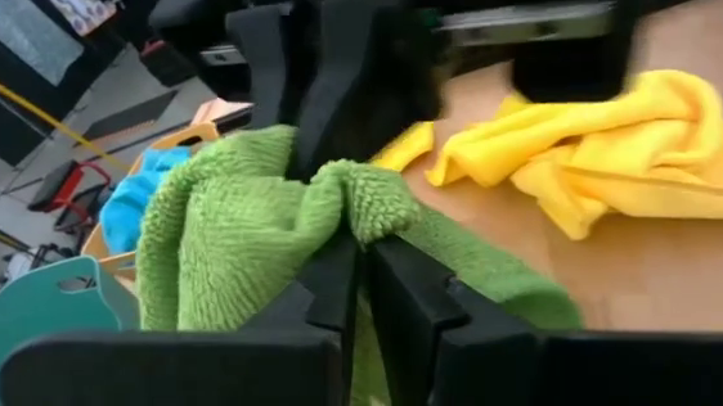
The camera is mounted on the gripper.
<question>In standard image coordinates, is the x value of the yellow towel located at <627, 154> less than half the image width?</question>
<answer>no</answer>
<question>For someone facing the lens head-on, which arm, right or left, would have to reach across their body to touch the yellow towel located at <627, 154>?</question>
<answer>right</answer>
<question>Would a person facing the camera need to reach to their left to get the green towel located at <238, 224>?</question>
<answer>no</answer>
